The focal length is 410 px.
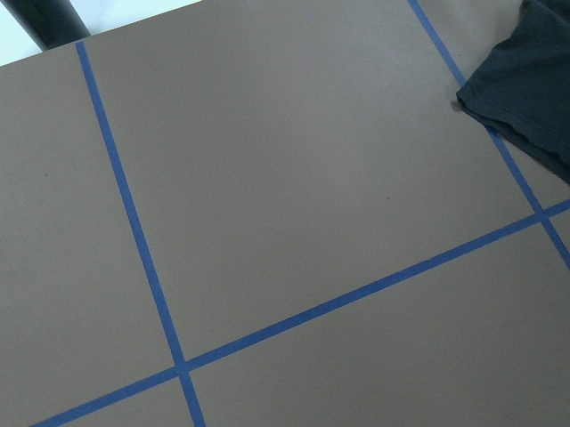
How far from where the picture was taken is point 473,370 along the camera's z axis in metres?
0.399

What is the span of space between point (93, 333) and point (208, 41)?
352 mm

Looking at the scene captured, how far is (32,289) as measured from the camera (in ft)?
1.368

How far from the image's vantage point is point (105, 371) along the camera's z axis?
396 mm

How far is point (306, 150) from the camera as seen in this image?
0.460 m

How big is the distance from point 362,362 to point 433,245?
0.139 meters

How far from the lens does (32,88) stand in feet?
1.573

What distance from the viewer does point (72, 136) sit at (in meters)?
0.463

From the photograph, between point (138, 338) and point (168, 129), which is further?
point (168, 129)

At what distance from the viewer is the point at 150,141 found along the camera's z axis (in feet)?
1.516

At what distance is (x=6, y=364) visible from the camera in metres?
0.397

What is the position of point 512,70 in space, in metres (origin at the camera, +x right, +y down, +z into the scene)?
(0.265, -0.170, 0.483)

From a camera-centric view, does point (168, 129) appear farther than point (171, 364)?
Yes

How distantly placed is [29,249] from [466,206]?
1.511ft

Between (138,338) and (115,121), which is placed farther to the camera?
(115,121)

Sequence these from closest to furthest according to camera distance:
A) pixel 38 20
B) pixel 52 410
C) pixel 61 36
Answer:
pixel 52 410, pixel 38 20, pixel 61 36

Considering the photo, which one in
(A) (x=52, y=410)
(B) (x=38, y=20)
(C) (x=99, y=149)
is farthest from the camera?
(B) (x=38, y=20)

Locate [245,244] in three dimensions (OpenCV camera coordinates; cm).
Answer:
(-4.2, 3.0, 43.1)

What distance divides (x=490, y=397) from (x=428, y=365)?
6.3 cm

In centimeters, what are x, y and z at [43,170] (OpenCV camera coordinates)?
(-26.5, -5.0, 45.2)

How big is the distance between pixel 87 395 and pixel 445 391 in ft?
1.113

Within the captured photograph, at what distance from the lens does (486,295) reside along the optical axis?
41.8 centimetres

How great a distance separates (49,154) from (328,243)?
32.1cm
